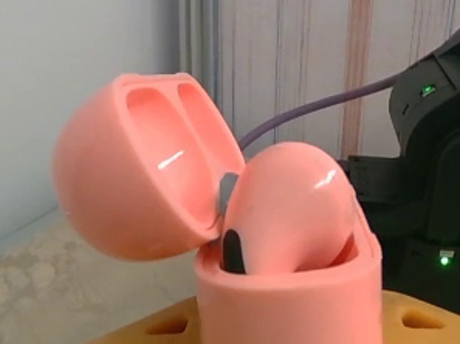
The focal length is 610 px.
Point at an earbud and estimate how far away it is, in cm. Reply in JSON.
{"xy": [291, 202], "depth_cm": 7.1}
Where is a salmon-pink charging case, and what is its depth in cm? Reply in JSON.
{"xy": [291, 340], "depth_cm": 6.4}
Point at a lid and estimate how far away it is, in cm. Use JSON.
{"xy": [144, 154], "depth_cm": 7.3}
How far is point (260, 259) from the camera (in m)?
0.07
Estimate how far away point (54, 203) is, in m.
0.81
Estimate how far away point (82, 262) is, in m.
0.62
